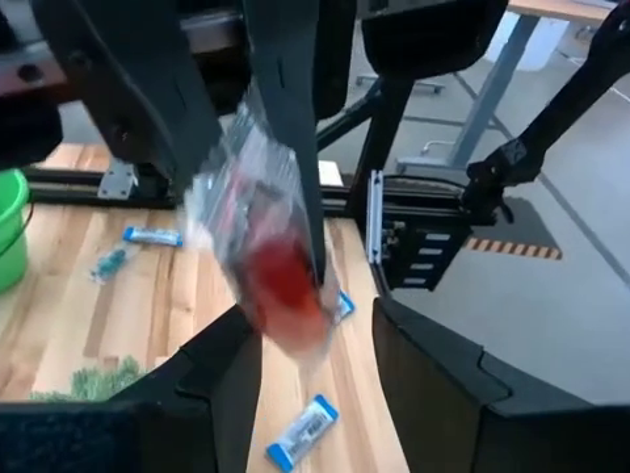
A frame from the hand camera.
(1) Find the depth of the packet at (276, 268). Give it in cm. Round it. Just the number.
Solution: 8
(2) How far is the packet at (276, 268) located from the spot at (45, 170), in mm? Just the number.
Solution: 776
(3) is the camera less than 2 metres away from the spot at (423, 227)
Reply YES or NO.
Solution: YES
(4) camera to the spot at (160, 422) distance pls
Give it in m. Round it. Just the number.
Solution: 0.04
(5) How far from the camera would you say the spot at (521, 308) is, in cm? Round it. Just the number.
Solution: 190
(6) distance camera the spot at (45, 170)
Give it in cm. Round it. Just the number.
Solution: 69
